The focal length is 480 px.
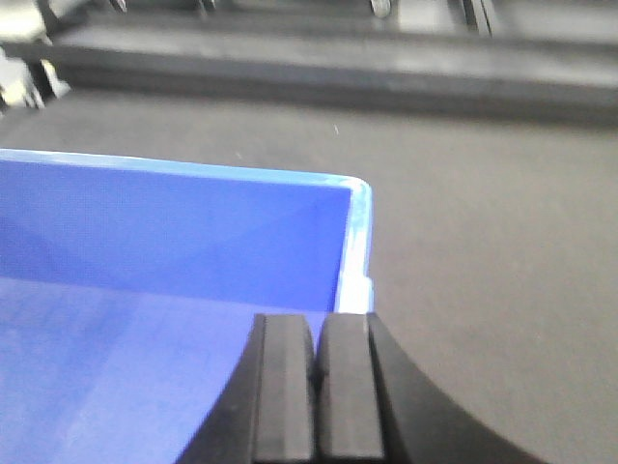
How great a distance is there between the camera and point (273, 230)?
463 mm

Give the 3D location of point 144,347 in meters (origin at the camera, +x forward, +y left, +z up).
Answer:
(0.482, 0.162, -0.133)

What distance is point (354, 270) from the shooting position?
1.150ft

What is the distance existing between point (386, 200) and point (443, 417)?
649 mm

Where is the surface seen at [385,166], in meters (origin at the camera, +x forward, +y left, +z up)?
(0.783, -0.130, 0.080)

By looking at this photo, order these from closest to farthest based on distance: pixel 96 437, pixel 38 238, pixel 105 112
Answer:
1. pixel 96 437
2. pixel 38 238
3. pixel 105 112

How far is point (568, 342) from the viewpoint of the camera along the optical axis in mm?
516

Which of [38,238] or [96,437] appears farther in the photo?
[38,238]

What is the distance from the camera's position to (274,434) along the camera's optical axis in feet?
0.25

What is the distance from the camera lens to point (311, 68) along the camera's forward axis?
89.8cm

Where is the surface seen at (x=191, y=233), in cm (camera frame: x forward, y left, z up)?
(48.0, 11.5, -1.8)

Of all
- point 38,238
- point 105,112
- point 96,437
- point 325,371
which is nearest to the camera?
point 325,371

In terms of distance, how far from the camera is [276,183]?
43.3 cm

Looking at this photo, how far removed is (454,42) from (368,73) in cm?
30.3

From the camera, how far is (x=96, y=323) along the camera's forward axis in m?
0.51

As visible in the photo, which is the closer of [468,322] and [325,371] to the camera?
[325,371]

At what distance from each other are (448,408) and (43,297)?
0.56 meters

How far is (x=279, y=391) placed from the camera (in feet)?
0.28

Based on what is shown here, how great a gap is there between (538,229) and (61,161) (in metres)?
0.59

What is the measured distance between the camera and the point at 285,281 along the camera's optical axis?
500mm

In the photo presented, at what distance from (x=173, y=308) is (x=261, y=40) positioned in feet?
2.45

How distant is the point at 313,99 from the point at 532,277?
533 mm

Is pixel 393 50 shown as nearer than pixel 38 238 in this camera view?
No
